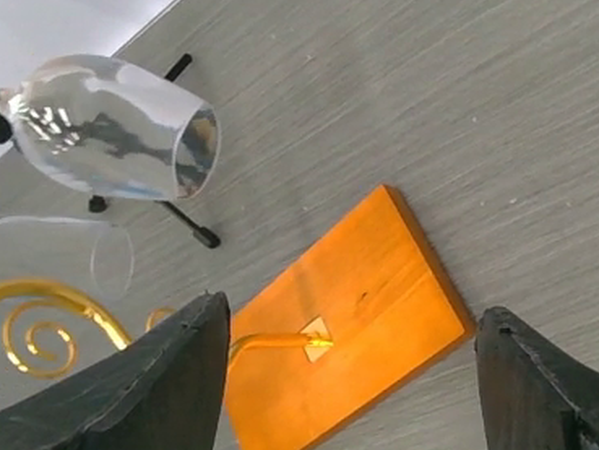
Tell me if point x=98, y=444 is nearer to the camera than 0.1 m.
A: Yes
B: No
A
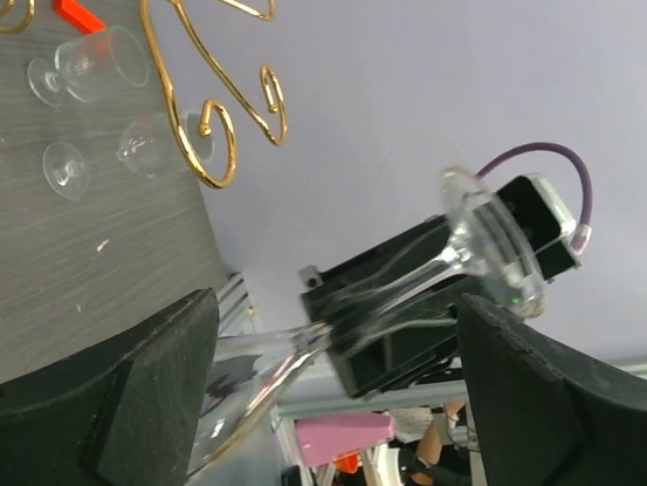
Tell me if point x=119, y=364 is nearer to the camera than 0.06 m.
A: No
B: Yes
A
